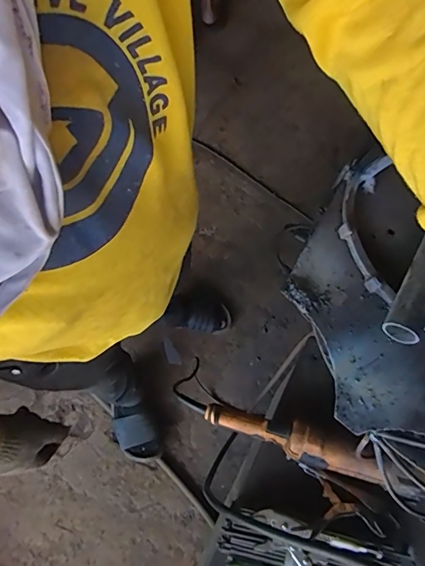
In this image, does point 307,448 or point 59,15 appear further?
point 307,448

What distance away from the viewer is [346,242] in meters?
0.44

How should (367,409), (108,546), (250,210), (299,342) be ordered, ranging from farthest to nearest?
(250,210)
(299,342)
(108,546)
(367,409)

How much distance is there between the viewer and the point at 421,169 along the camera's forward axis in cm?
26.4

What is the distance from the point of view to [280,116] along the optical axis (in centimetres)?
150.4

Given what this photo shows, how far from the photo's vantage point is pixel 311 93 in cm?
149.1

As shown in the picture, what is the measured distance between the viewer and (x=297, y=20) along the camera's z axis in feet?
0.93

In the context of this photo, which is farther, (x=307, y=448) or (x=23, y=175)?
(x=307, y=448)

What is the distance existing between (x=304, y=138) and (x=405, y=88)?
1.32m

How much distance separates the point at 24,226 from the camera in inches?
9.31

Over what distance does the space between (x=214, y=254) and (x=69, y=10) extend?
116.7cm

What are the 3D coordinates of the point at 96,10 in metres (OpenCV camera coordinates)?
(-0.053, -0.125, 0.209)

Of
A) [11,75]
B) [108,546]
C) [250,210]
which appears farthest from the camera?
[250,210]

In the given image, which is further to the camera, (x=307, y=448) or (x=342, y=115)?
(x=342, y=115)

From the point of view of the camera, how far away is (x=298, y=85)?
1508mm

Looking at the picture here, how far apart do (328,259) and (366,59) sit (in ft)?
0.70

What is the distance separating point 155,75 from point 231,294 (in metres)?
1.07

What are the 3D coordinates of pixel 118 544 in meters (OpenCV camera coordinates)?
(-0.228, 0.638, 1.066)

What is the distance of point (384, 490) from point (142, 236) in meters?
0.56

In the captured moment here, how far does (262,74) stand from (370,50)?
1369 mm

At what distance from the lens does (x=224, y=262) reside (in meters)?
1.36

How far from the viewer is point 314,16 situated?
0.27 m

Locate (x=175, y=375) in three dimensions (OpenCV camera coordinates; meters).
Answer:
(-0.103, 0.262, 1.244)
